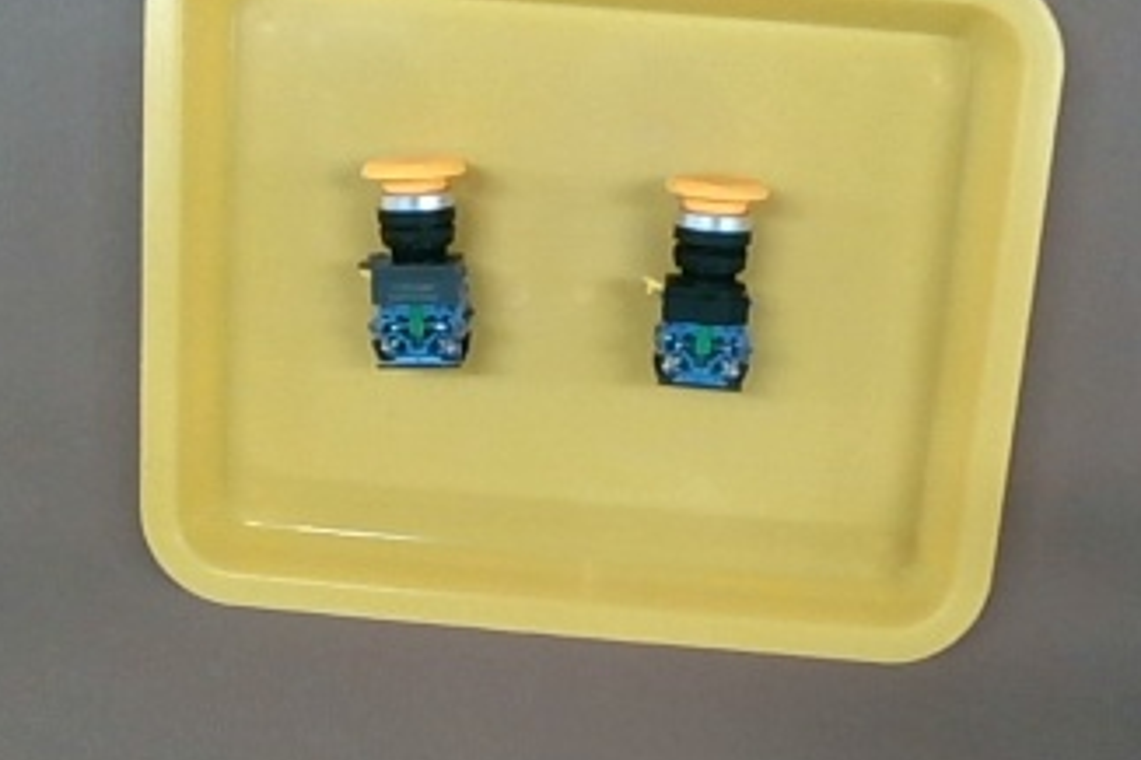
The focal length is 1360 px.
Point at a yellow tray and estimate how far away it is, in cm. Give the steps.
Pixel: (547, 492)
Edges: (145, 248), (1028, 319)
Apparent size = sqrt((1028 - 145)^2 + (319 - 248)^2) = 886 px
Real size ≈ 33.3 cm
Depth = focal length * real size / apparent size = 1360 * 33.3 / 886 = 51.1 cm
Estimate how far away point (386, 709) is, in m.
0.57
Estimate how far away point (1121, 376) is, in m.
0.53
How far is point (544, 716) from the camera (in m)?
0.57
